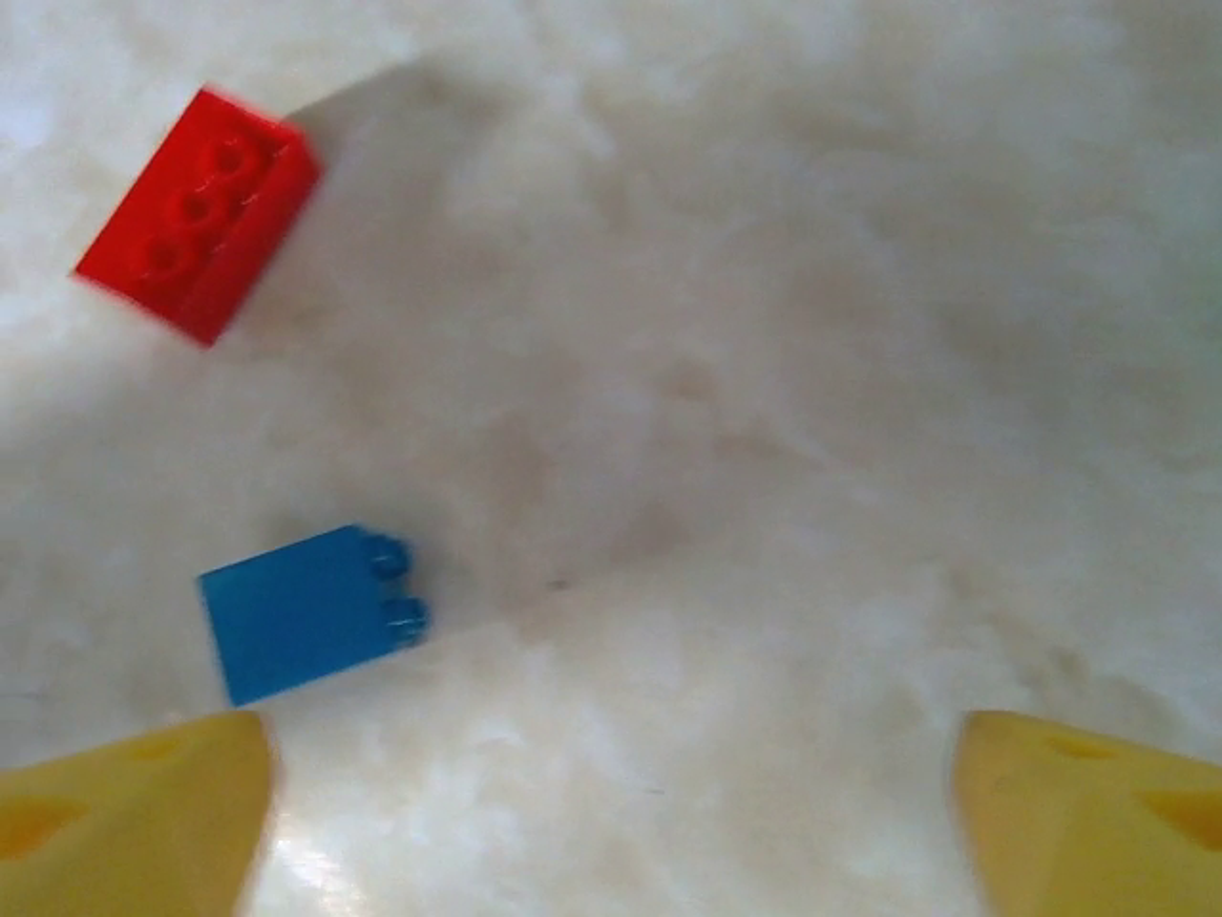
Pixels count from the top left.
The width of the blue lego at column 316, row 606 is 0.030 m.
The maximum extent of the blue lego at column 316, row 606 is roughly 0.048 m.
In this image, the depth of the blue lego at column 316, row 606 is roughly 0.172 m.
